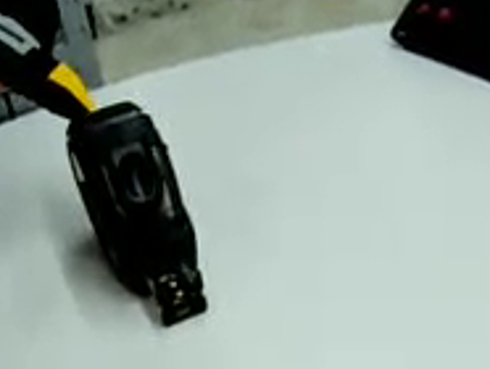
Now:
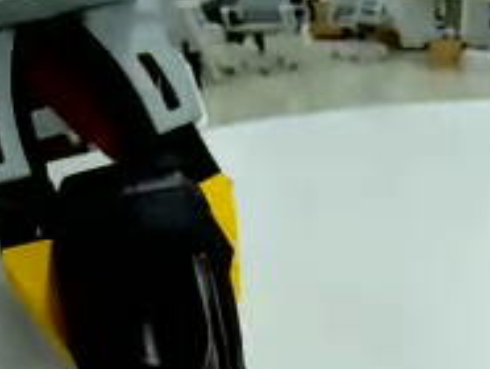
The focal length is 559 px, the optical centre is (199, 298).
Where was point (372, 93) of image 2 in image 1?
[262, 23]
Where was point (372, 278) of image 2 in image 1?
[256, 165]
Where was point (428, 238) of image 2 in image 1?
[293, 136]
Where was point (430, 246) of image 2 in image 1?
[295, 141]
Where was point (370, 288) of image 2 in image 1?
[254, 171]
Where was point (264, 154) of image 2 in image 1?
[172, 94]
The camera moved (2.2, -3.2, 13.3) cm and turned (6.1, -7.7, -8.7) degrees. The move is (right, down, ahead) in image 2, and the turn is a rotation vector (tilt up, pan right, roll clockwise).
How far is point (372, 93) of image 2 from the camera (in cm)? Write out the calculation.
Same point in image 1: (262, 23)
Lens distortion: too large to triangulate
Estimated depth ≈ 284.9 cm
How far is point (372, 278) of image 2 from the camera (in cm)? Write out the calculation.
Same point in image 1: (256, 165)
Lens distortion: too large to triangulate
Estimated depth ≈ 24.2 cm
